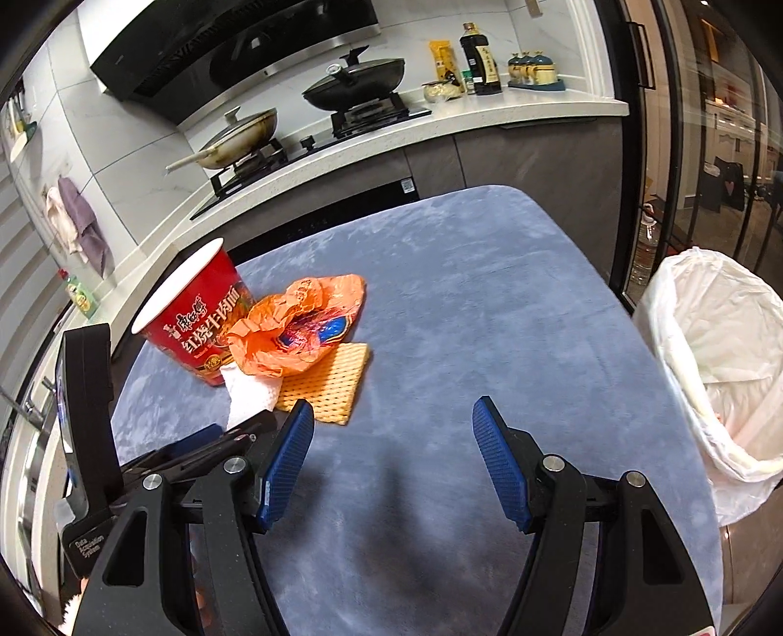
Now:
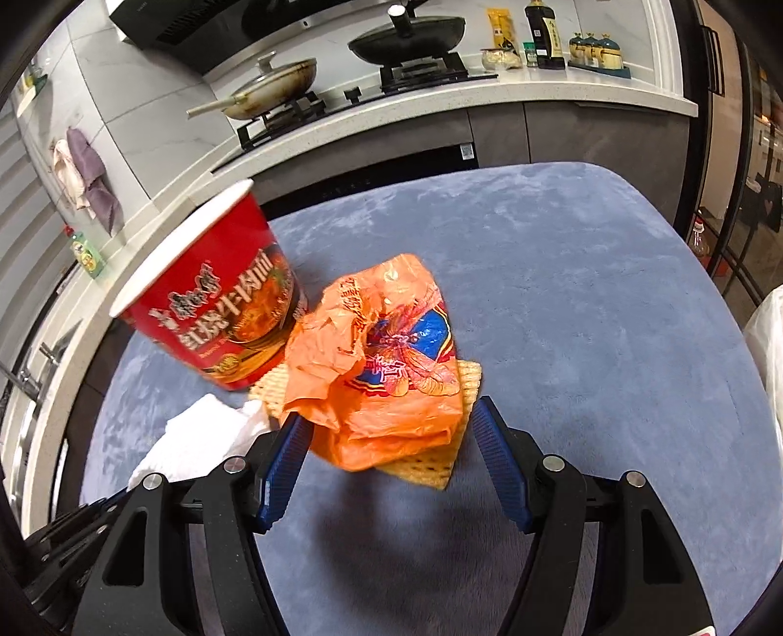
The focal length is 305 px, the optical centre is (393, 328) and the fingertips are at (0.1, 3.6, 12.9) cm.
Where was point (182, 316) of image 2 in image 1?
[184, 329]
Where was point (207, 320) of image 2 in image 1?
[199, 332]
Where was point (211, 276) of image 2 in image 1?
[201, 303]
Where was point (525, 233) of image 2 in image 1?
[420, 254]
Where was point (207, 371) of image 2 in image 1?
[199, 369]
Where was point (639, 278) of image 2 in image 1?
[506, 273]
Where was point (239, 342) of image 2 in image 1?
[220, 346]
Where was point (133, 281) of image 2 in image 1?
[146, 308]
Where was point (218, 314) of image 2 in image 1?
[206, 327]
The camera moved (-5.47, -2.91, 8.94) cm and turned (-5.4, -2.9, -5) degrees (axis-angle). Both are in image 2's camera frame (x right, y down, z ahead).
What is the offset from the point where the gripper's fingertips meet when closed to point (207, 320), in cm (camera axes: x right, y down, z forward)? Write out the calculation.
Match in image 1: (199, 332)
Lens distortion: too large to triangulate
Depth by eye ≈ 14.8 cm
Right of the camera ≈ -10.4 cm
Down from the camera ≈ -0.5 cm
Offset = (right, down, depth) − fingertips = (-10.4, -0.5, 14.8) − (0.1, 3.6, 12.9) = (-10.5, -4.1, 1.9) cm
Is that point where the fingertips would close? no
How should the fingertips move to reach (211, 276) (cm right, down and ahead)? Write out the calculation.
Match in image 1: (201, 303)
Lens distortion: too large to triangulate
Depth by eye ≈ 13.9 cm
Right of the camera ≈ -9.7 cm
Down from the camera ≈ -2.8 cm
Offset = (right, down, depth) − fingertips = (-9.7, -2.8, 13.9) − (0.1, 3.6, 12.9) = (-9.8, -6.4, 1.0) cm
Is that point where the fingertips would close? no
